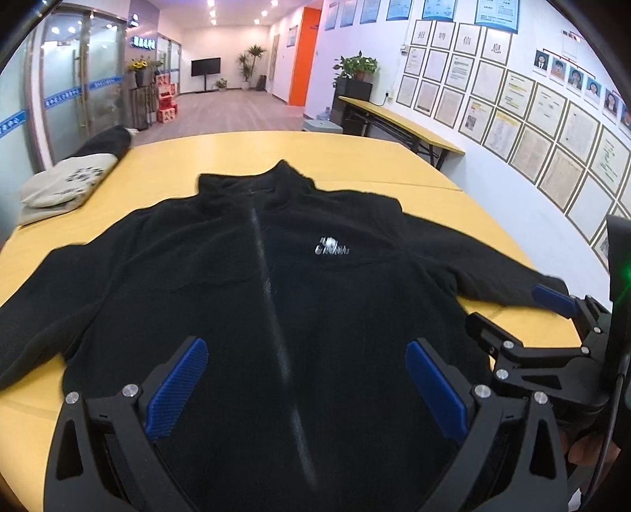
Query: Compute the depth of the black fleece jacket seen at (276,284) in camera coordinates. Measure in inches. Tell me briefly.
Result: Along the camera's viewing axis, the black fleece jacket seen at (276,284) is 11.0 inches out.
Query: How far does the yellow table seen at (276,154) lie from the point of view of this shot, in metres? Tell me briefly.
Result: The range from the camera to the yellow table seen at (276,154) is 0.593 metres.
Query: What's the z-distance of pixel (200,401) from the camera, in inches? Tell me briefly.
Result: Pixel (200,401) appears at a camera distance of 6.9 inches.
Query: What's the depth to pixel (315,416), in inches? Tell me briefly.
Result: Pixel (315,416) sits 7.2 inches from the camera.
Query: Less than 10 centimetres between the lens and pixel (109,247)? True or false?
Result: False.
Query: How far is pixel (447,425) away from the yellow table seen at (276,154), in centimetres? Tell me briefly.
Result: The estimated distance from the yellow table seen at (276,154) to pixel (447,425) is 65.0 centimetres.
